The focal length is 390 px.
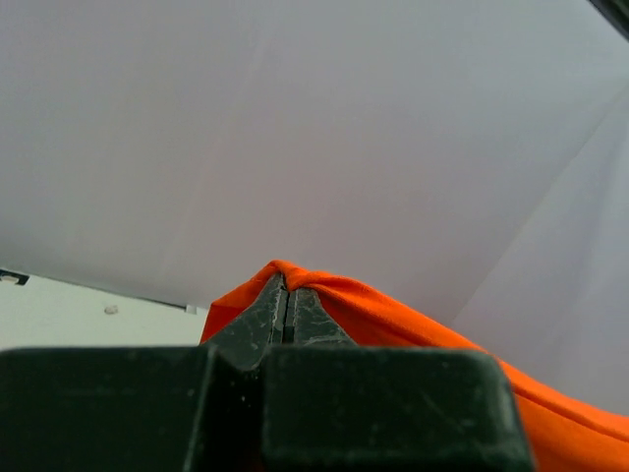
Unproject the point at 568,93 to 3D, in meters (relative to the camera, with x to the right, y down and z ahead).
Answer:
(0.618, -0.344, 0.901)

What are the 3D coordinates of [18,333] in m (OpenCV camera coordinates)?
(-0.458, 0.149, 0.605)

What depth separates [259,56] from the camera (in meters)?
0.697

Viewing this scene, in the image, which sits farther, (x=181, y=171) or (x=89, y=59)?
(x=181, y=171)

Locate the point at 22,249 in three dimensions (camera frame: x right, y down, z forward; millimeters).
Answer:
(-551, 18, 737)

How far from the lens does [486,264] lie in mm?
1084

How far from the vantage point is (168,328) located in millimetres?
780

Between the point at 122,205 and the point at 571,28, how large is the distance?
1.018m

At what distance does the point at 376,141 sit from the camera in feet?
2.738

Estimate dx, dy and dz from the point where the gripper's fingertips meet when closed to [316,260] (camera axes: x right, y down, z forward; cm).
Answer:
(2.9, 3.2, 78.6)

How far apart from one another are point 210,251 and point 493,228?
29.06 inches

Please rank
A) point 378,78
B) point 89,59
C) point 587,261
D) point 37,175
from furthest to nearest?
point 587,261 > point 378,78 > point 37,175 > point 89,59

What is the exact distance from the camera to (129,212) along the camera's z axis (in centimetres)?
76.4

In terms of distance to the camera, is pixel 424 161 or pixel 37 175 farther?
pixel 424 161

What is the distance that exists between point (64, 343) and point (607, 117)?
127.6 cm

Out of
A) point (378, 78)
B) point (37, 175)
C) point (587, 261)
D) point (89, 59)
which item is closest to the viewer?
point (89, 59)

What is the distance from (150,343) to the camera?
28.47 inches

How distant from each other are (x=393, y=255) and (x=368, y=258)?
0.071 m

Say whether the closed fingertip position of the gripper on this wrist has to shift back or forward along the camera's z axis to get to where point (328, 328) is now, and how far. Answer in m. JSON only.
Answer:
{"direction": "back", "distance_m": 0.058}

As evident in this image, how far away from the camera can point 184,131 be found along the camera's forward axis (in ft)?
2.365

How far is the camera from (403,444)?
0.029 meters

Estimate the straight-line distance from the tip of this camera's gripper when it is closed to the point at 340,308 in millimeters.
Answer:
26

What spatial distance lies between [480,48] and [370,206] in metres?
0.400

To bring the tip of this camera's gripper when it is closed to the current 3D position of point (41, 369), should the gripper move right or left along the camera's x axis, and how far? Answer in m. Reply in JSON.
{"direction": "left", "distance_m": 0.018}

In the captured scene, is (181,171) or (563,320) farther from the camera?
(563,320)

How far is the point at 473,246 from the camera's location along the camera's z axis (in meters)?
1.041

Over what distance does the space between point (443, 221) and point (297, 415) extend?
101.1 centimetres
